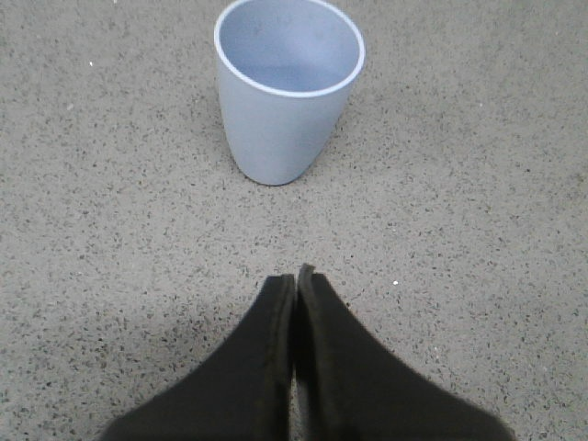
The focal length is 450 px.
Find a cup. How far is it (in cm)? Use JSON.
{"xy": [290, 55], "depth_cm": 28.5}
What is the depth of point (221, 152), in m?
0.320
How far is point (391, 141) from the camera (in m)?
0.346
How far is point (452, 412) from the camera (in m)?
0.061
